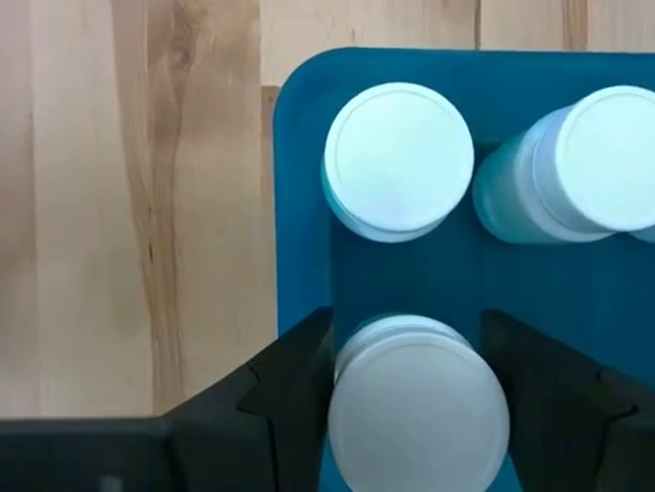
I'd like the distance from the camera to the spot at (595, 228). Answer in a sentence.
The range from the camera to the spot at (595, 228) is 108 mm.
Say the depth of the cap at (416, 390). Answer in a sentence.
The picture puts the cap at (416, 390) at a depth of 78 mm.
Between the spot at (291, 414) and the spot at (652, 332), which is further from where the shot was taken? Answer in a sentence.
Comparing how far the spot at (652, 332) and the spot at (291, 414) are from the camera, the farther is the spot at (652, 332).
What's the depth to the spot at (178, 107)? Answer in a sentence.
The picture puts the spot at (178, 107) at a depth of 183 mm.
Please tell me the depth of the spot at (251, 172) as seen from the camera. Answer in a sentence.
The camera is separated from the spot at (251, 172) by 182 mm.
Guess how far the spot at (647, 246) is from the lens. Answer in a sentence.
Looking through the camera, the spot at (647, 246) is about 174 mm away.
The spot at (579, 73) — depth? Tell me briefly.
The spot at (579, 73) is at a depth of 155 mm.
